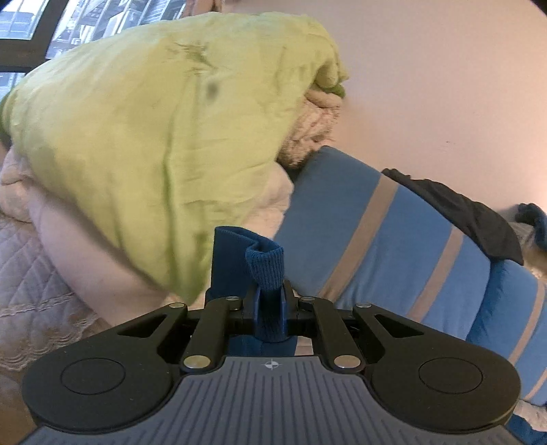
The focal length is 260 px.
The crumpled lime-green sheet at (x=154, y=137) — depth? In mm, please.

189 mm

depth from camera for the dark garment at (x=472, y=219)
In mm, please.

492 mm

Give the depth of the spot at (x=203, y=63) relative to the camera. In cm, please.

22.6 cm

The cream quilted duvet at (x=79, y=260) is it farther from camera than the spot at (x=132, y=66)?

Yes

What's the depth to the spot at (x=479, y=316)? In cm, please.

44.9 cm

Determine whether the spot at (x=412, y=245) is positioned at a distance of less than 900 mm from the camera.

Yes

